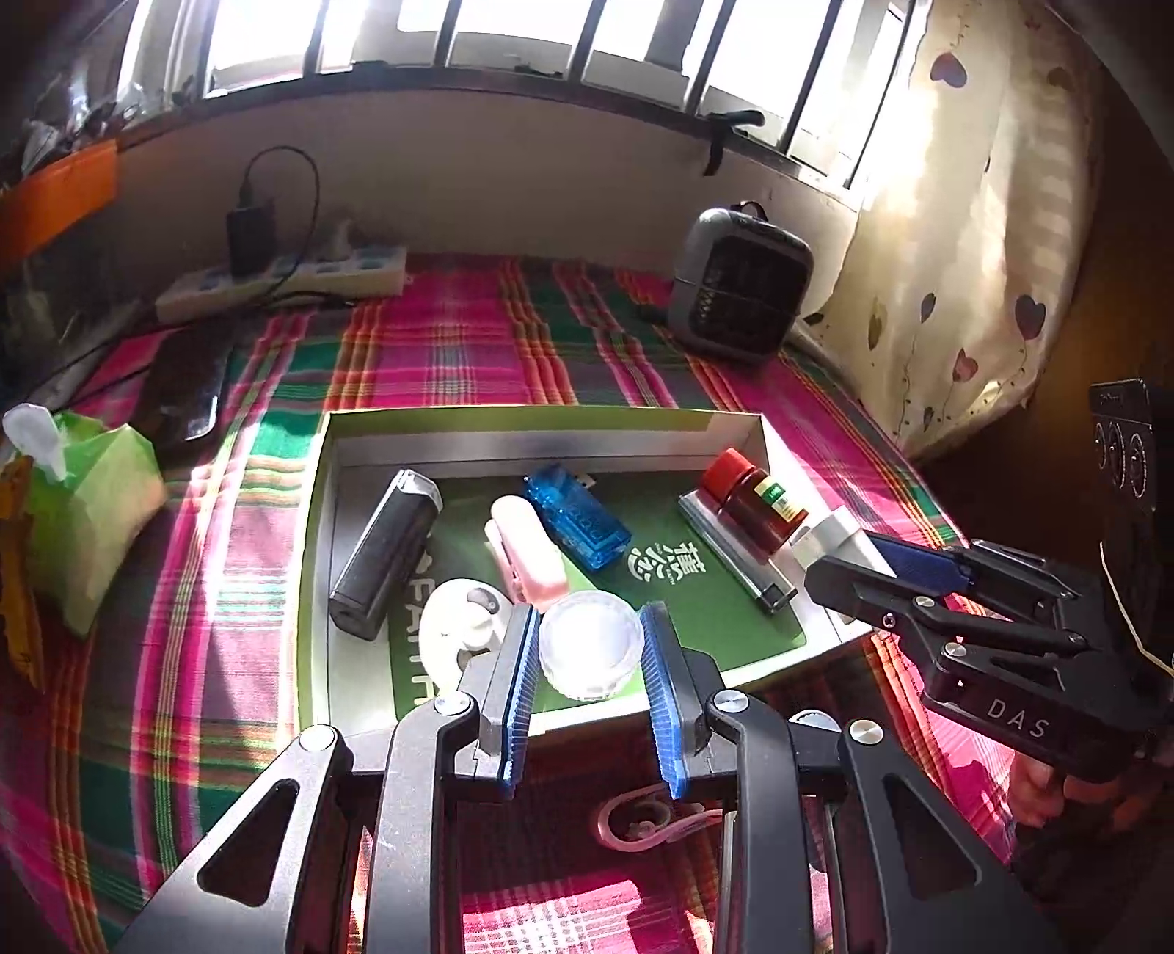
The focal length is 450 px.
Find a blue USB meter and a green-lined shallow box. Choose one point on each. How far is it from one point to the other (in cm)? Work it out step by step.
Blue USB meter: at (572, 514), depth ≈ 19.9 cm
Green-lined shallow box: at (642, 455), depth ≈ 25.3 cm
Gap in the image plane ≈ 4.9 cm
Depth gap = 25.3 − 19.9 = 5.4 cm
Total distance = √(gap in the image plane² + depth gap²) = √(4.9² + 5.4²) = 7.3 cm
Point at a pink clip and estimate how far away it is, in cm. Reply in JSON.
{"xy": [658, 829], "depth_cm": 11.8}
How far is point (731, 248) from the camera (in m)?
0.317
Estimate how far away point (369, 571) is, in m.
0.144
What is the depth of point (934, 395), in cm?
46.9
